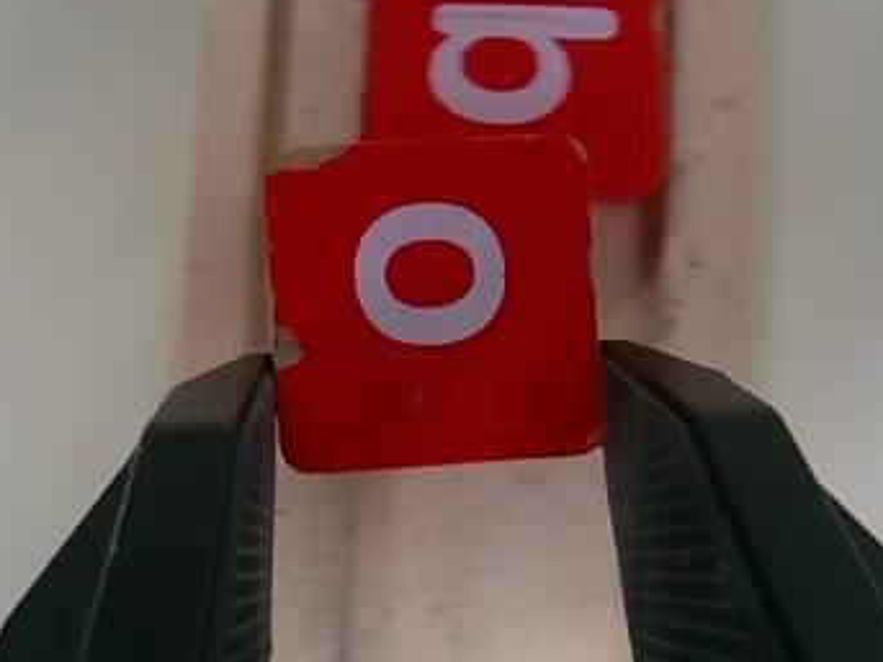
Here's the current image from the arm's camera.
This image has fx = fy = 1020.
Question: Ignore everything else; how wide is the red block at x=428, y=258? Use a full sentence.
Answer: The red block at x=428, y=258 is roughly 0.030 m across.

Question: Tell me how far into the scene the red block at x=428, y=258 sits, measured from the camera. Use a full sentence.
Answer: As far as I can tell, the red block at x=428, y=258 is 0.096 m from the camera.

